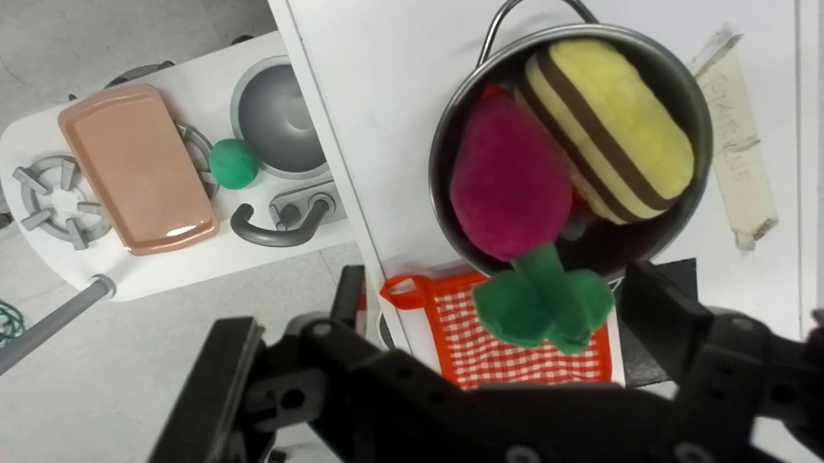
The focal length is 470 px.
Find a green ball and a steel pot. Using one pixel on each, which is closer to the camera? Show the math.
Green ball: at (233, 159), depth ≈ 61.4 cm
Steel pot: at (613, 245), depth ≈ 22.6 cm
Compare the depths: 22.6 < 61.4
Answer: steel pot
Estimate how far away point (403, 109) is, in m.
0.26
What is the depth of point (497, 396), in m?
0.09
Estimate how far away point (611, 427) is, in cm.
8.2
